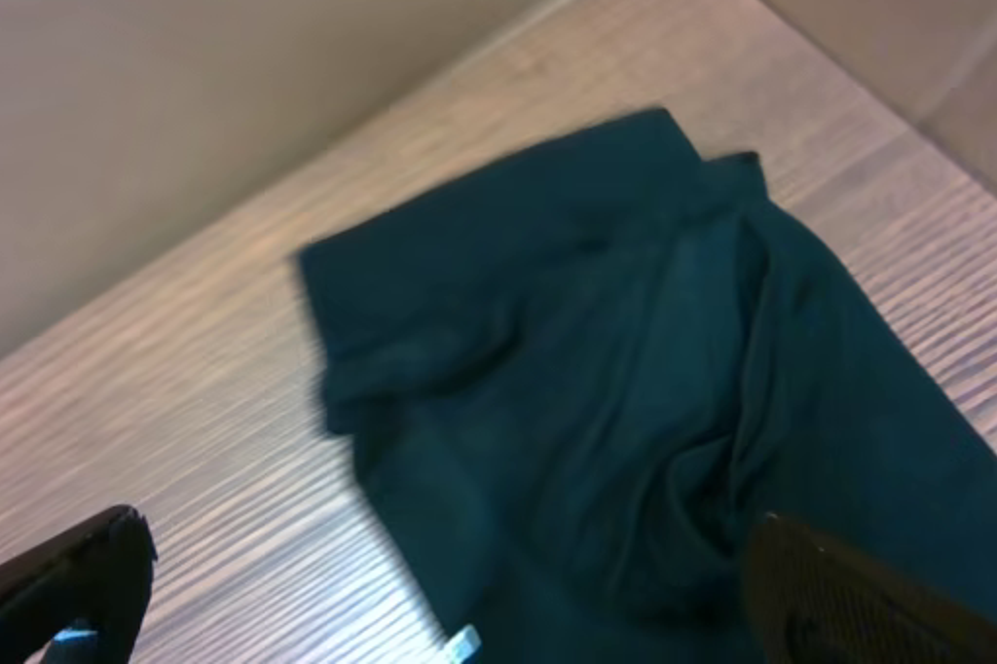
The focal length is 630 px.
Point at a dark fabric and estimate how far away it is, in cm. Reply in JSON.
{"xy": [622, 378], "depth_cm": 26.4}
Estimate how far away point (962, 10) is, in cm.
23.8
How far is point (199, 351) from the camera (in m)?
0.314
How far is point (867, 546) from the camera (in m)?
0.228
